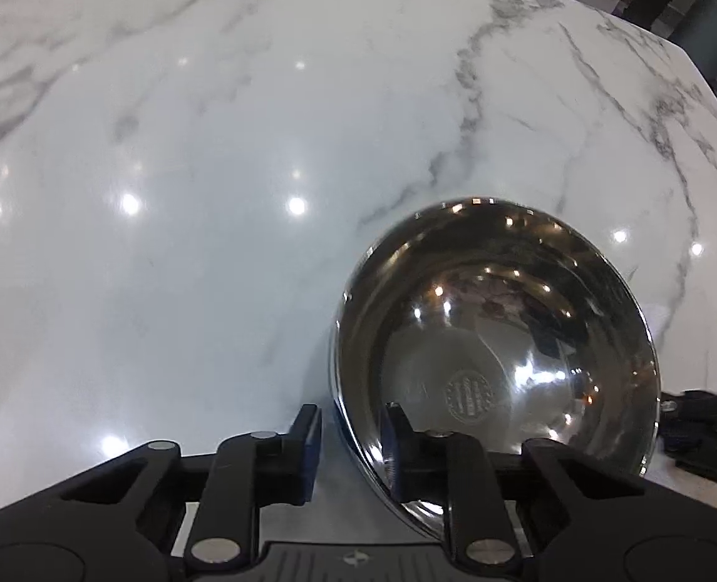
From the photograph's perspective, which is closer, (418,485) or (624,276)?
(418,485)

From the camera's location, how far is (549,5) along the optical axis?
42.3cm

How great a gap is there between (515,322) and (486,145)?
16.2 centimetres

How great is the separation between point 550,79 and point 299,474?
0.382 meters

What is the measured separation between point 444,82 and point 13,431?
34.7cm

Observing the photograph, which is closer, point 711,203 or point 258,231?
point 258,231

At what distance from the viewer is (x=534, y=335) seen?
178 millimetres

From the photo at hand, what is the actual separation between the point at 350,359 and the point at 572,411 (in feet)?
0.326

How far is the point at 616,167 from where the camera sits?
321 millimetres

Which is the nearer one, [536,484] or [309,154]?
[536,484]

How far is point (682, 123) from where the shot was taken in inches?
15.30

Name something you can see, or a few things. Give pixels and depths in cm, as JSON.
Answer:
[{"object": "white marble counter", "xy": [156, 169], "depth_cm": 24.0}, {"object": "steel bowl", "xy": [496, 339], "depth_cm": 17.7}]

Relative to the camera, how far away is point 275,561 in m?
0.057

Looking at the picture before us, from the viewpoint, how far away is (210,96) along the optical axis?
26.9cm

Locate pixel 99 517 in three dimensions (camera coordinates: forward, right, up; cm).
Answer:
(6.0, -4.2, -3.6)

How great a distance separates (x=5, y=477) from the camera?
15.9cm

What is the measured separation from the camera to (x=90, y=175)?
23.1 centimetres

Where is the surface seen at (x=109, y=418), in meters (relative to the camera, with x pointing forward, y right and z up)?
(0.184, -0.112, -0.057)
